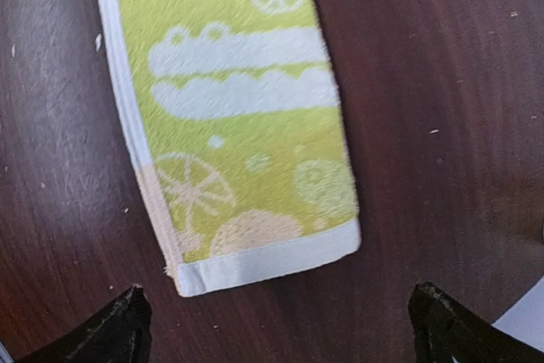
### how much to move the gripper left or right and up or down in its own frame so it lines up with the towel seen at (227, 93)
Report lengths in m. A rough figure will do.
Left 0.03 meters / up 0.04 meters

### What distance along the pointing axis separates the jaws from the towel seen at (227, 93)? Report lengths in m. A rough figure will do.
About 0.11 meters

